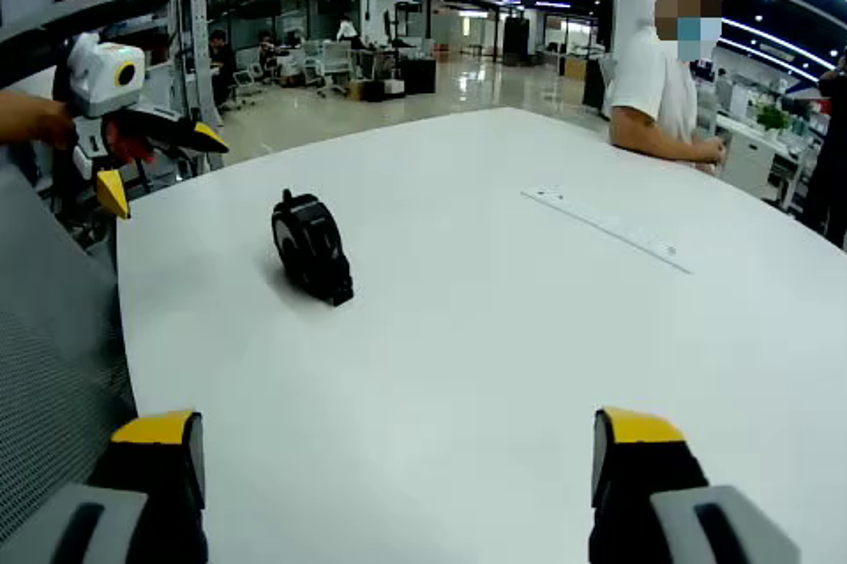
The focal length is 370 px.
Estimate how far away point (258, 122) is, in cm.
366.9
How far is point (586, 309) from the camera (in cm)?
33.7
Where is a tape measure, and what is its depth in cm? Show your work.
Position in the image: (313, 245)
Endpoints: (292, 194), (328, 303)
Apparent size = √((328 - 292)² + (303 - 194)²) = 115 px
True size ≈ 11.0 cm
Distance = focal length · true size / apparent size = 370 · 11.0 / 115 = 35.4 cm
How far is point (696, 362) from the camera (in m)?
0.261
